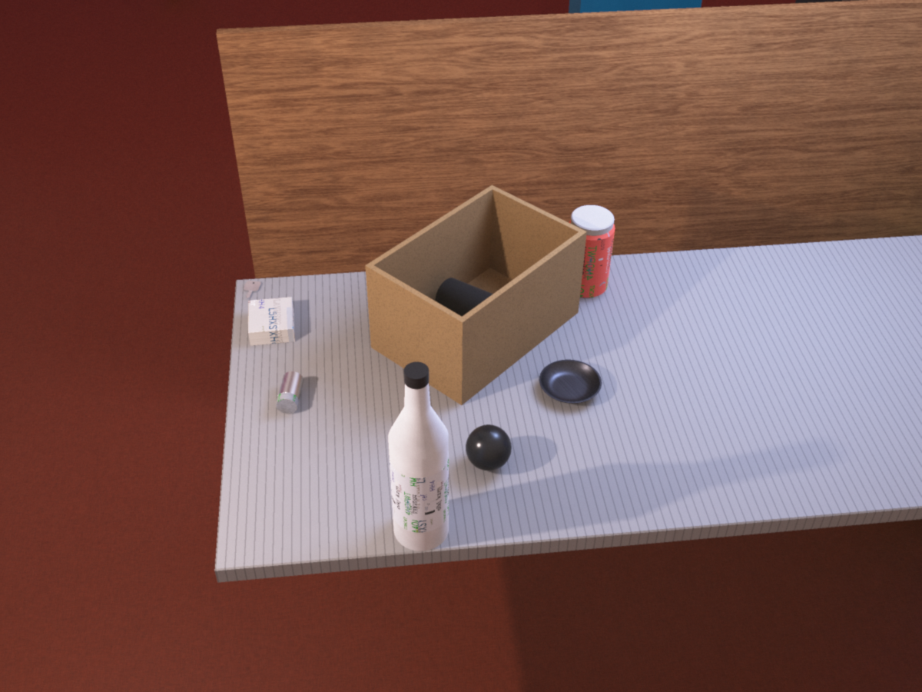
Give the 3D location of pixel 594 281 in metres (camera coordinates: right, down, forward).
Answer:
(0.228, -0.111, 1.786)

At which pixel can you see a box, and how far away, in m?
(270, 321), 1.722 m

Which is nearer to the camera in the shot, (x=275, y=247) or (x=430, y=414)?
(x=430, y=414)

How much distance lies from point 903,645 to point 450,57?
1.48 metres

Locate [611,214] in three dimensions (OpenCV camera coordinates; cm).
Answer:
(25.1, -21.9, 174.7)

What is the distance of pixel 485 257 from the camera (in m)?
1.85

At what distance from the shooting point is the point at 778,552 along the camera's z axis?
228.0 centimetres

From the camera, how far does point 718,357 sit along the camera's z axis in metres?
1.71

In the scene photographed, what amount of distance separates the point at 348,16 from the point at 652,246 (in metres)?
2.38

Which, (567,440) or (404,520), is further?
(567,440)

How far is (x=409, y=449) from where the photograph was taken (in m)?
1.29

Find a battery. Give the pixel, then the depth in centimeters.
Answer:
(290,392), 159.5 centimeters

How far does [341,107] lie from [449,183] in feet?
0.93

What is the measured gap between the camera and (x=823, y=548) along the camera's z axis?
7.508ft

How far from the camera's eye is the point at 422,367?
124.6 cm

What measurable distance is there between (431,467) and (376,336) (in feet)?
1.41

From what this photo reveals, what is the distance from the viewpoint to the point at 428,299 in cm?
154.6

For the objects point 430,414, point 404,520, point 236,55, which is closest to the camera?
point 430,414

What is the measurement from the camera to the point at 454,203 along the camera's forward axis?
2.21m
